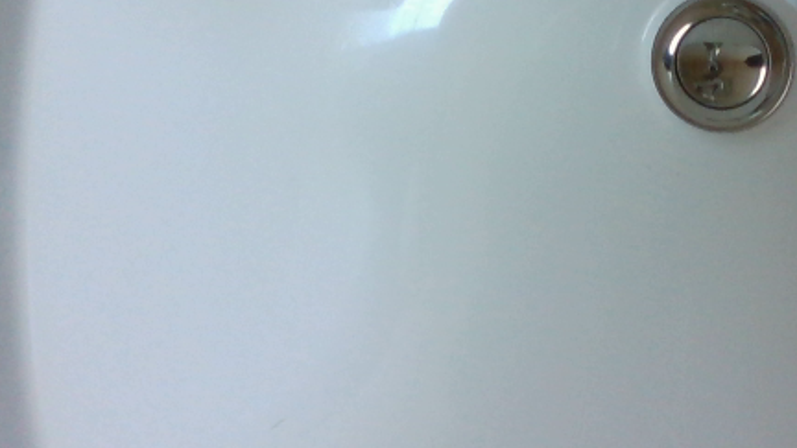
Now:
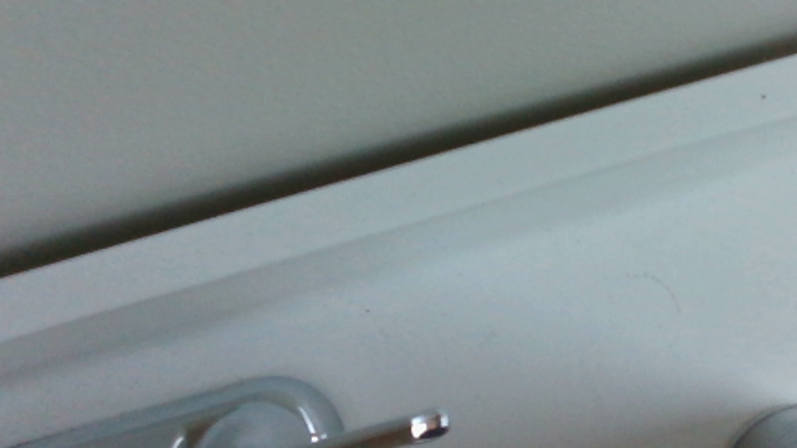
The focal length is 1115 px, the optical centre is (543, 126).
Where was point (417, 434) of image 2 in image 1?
out of view
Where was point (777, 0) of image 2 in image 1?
out of view
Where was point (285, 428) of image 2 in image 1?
out of view
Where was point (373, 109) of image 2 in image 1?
out of view
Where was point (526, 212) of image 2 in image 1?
out of view
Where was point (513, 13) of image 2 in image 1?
out of view
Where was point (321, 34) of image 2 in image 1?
out of view
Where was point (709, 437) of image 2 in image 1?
out of view
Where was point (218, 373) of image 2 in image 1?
out of view
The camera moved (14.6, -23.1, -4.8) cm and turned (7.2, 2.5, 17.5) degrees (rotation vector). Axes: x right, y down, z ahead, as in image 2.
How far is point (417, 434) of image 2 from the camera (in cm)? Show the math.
In image 1: out of view, so can't triangulate
Estimated depth ≈ 29.3 cm
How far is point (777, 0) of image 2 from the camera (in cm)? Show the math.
In image 1: out of view, so can't triangulate
Estimated depth ≈ 30.0 cm
